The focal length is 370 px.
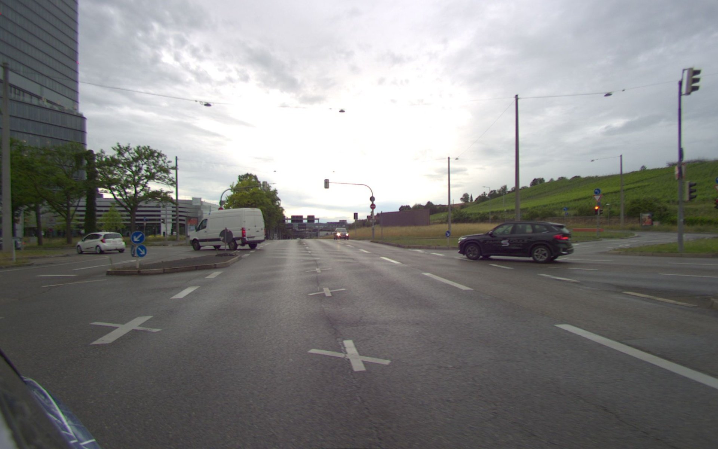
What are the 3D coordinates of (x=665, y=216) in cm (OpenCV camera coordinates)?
(4949, -101, 5923)

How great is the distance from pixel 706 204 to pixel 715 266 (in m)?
61.5

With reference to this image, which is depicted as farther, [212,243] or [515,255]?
[212,243]

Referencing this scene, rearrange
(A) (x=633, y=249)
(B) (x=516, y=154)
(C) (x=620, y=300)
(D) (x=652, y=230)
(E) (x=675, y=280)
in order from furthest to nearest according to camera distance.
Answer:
1. (D) (x=652, y=230)
2. (B) (x=516, y=154)
3. (A) (x=633, y=249)
4. (E) (x=675, y=280)
5. (C) (x=620, y=300)

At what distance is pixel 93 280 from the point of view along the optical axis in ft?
36.8

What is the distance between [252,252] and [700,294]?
19.0m

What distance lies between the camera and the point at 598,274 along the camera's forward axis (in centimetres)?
1091

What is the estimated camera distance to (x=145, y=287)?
369 inches

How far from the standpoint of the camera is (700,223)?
47247 mm

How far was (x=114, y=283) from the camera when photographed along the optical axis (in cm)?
1036

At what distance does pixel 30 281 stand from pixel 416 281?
11873 mm

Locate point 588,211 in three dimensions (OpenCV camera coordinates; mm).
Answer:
(45638, -2099, 72447)

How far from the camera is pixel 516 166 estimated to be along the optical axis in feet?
100

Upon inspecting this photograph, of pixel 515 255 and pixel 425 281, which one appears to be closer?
pixel 425 281

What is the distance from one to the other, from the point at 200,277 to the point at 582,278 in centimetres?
1081

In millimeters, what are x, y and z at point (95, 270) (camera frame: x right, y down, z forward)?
(-9597, 1721, 13902)

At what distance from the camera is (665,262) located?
13.5m

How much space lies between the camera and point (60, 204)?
156 feet

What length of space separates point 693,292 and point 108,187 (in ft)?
166

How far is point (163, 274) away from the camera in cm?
1186

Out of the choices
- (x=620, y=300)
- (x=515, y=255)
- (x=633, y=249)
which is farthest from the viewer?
(x=633, y=249)

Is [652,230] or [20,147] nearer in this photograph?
[20,147]

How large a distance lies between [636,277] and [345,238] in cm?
3742
